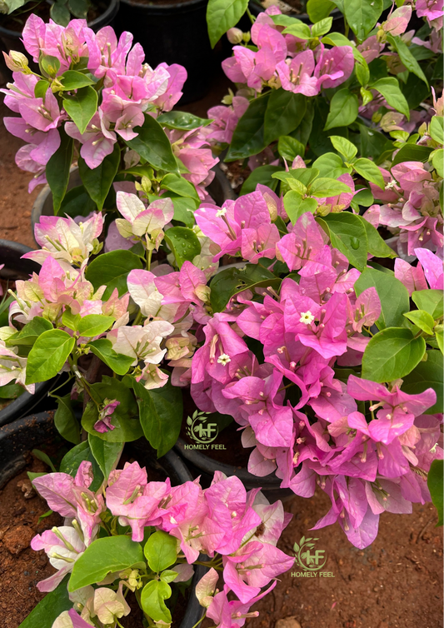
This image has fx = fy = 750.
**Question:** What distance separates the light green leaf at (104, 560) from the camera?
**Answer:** 0.524 m.

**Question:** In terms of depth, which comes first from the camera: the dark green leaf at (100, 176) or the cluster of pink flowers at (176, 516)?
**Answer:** The cluster of pink flowers.

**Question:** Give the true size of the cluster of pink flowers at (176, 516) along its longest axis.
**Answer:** 0.196 m.

